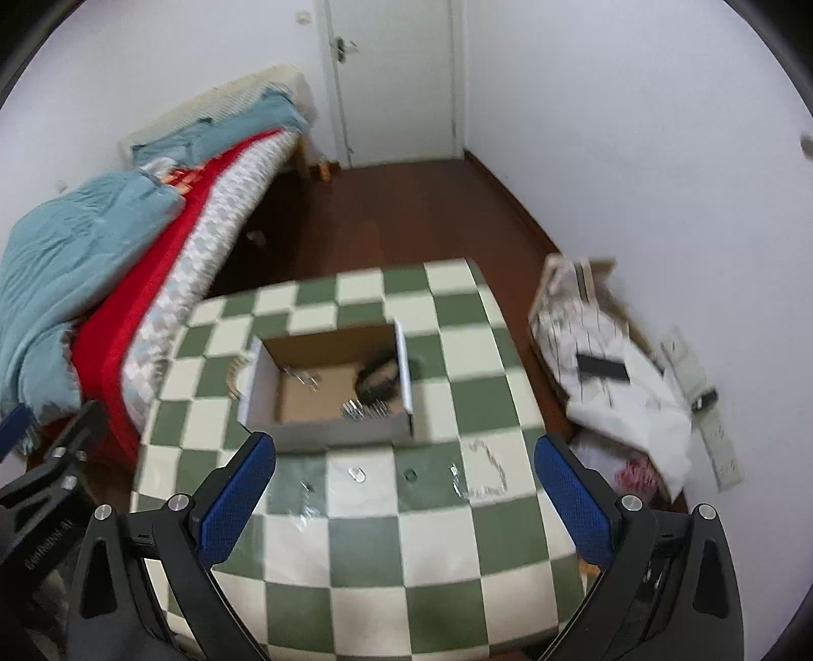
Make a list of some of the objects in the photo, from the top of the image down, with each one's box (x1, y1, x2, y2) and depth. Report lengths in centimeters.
1. blue blanket: [132, 90, 308, 167]; 134.6 cm
2. white plastic bag: [529, 255, 691, 500]; 51.7 cm
3. open cardboard box: [238, 322, 413, 453]; 36.7 cm
4. small plastic bag: [570, 429, 661, 504]; 52.2 cm

